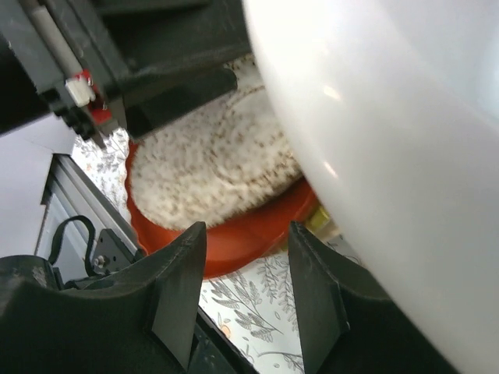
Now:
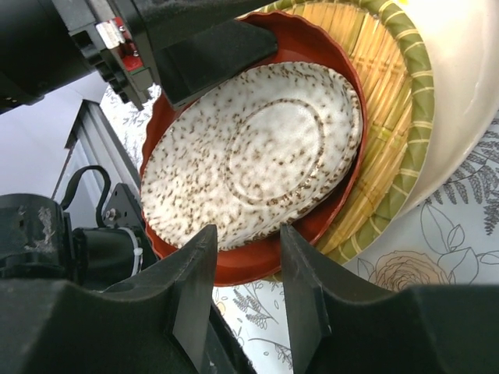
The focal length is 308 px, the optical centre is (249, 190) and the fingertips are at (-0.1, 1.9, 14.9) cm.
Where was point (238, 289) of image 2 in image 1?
[238, 309]
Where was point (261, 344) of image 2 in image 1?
[270, 358]
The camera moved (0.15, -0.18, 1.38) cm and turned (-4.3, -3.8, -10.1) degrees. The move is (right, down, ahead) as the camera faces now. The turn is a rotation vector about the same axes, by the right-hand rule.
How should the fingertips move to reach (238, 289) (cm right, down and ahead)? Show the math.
Match in image 1: (238, 309)
Lens distortion: small
With the camera's turn undone = (238, 309) rotated by (4.3, 3.8, 10.1) degrees = (240, 281)
Parallax in y = 281 - 289 = -8 px, too small to triangulate
Depth by eye: about 22.8 cm
Right of the camera = (x - centre x) * depth / focal length = (238 - 249) * 22.8 / 308 = -0.8 cm
Down from the camera = (y - centre y) * depth / focal length = (289 - 190) * 22.8 / 308 = 7.3 cm
Offset = (right, down, depth) - fingertips = (-0.8, 7.3, 22.8) - (-0.1, 1.9, 14.9) = (-0.7, 5.4, 7.9) cm
Is that point where the fingertips would close? no
